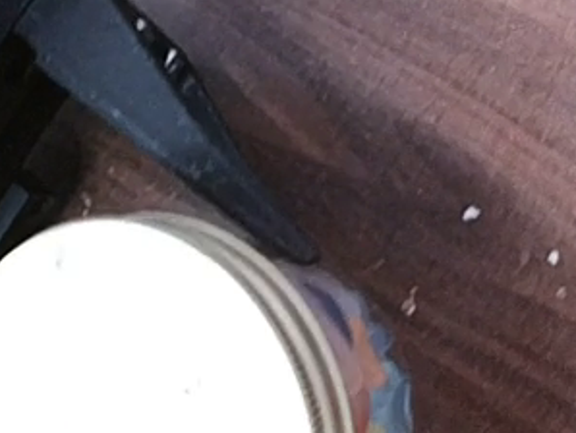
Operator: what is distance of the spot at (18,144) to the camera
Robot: 15.9 centimeters.
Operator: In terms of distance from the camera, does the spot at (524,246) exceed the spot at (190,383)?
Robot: Yep.
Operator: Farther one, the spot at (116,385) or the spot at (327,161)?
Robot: The spot at (327,161).
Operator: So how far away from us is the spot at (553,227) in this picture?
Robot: 14.0 centimeters.
